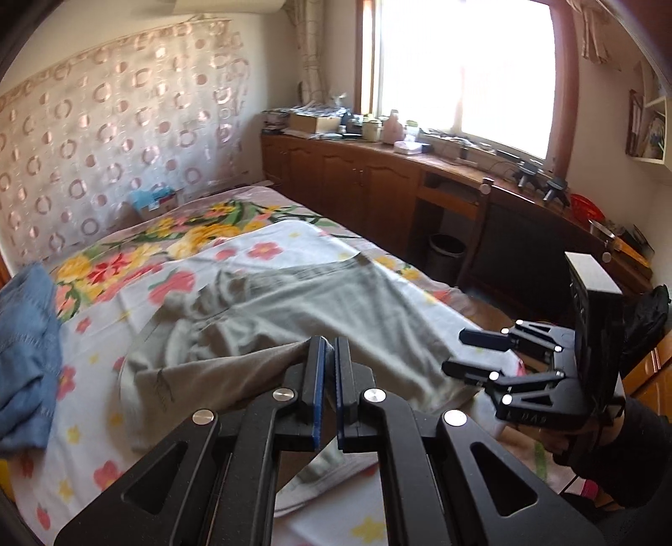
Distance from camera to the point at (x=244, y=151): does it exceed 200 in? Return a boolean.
False
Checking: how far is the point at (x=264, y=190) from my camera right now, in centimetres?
About 142.2 cm.
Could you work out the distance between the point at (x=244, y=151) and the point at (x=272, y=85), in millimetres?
About 662 mm.
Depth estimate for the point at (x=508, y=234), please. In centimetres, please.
About 67.0 cm.
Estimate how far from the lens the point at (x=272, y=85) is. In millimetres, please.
About 1703 mm.
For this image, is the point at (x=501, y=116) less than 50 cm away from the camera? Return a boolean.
False
